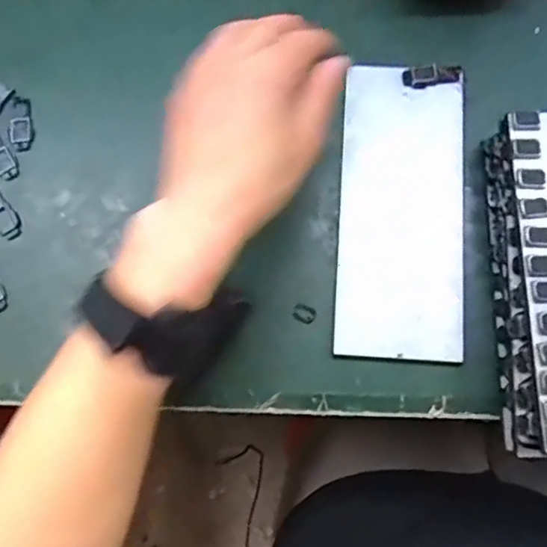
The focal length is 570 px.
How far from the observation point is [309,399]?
0.355 m

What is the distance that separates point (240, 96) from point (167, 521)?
920 mm

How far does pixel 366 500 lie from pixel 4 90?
42.4 cm

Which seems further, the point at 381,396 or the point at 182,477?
the point at 182,477

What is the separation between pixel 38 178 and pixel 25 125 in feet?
0.136

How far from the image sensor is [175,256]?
10.53 inches

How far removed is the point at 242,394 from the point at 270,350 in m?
0.033

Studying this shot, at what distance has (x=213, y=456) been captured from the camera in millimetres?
1030

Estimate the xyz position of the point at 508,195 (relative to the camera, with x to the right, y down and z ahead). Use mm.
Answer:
(145, -48, 348)

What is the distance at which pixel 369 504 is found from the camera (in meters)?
0.470

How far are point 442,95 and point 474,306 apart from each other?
5.75 inches

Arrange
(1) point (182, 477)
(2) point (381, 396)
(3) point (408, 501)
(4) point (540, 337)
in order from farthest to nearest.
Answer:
(1) point (182, 477)
(3) point (408, 501)
(2) point (381, 396)
(4) point (540, 337)

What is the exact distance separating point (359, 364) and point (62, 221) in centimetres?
21.9

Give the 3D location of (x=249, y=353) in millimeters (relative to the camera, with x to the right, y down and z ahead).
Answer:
(-15, 51, 360)

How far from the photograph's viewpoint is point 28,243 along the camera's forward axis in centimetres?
38.1

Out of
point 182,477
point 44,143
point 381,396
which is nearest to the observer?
point 381,396

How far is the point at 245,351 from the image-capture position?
0.360 metres

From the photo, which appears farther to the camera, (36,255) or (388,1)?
(388,1)

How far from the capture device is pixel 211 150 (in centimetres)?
27.8

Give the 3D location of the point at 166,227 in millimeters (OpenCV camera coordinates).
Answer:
(-52, -22, 273)

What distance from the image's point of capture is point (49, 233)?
38.2 cm

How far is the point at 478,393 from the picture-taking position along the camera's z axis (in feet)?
1.149

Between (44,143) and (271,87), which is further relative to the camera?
(44,143)
